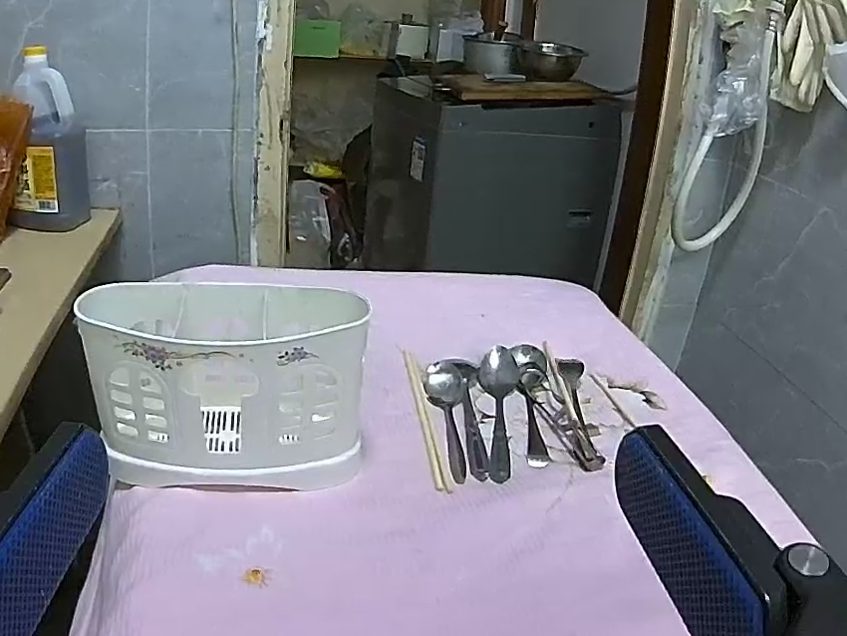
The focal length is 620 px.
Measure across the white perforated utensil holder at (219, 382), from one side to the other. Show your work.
Actual span ≈ 13.6 cm
Edges: (218, 485), (222, 284)
Span in pixels = sqrt((222 - 218)^2 + (485 - 284)^2) = 201 px
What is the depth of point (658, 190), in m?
1.04
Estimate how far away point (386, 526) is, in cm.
37.1
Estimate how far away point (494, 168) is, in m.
1.33
